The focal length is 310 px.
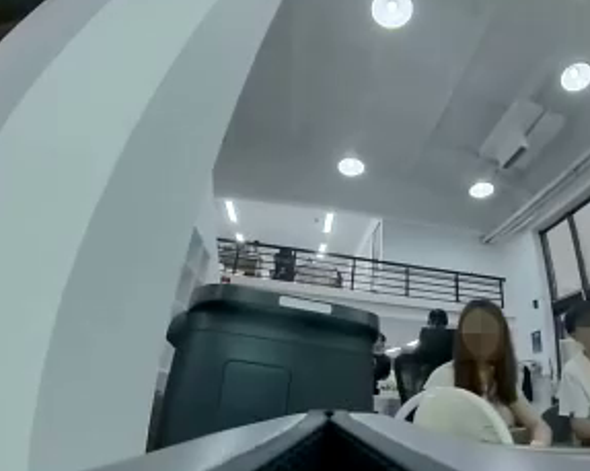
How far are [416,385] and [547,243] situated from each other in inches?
255.05

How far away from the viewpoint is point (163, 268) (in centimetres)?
39.0

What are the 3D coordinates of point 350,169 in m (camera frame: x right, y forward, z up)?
(1.045, 5.813, 1.267)

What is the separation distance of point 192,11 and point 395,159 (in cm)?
561.6

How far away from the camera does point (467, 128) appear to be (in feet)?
15.23

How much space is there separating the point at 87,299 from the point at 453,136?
571.3 cm

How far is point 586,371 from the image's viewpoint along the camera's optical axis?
973 millimetres

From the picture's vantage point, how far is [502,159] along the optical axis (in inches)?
175.38

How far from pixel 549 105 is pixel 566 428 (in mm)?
5081

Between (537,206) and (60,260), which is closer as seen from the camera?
(60,260)

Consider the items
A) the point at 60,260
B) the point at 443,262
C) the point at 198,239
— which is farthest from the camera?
the point at 443,262

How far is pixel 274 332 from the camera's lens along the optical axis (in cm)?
69.6

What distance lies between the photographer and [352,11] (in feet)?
11.96

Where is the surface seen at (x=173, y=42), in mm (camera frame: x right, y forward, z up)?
(-153, 351, 243)

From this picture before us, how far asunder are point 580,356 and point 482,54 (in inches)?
168.77

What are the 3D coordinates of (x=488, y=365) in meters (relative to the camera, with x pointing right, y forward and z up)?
(0.738, 0.993, -0.491)

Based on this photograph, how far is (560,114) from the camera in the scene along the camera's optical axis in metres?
3.89

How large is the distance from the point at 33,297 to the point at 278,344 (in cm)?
54.8

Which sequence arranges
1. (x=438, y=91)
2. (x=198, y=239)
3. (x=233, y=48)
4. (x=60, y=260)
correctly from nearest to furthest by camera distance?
(x=60, y=260) → (x=233, y=48) → (x=198, y=239) → (x=438, y=91)

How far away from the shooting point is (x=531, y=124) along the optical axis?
13.409ft

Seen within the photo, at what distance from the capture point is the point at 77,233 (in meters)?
0.23

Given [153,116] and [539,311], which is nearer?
[153,116]
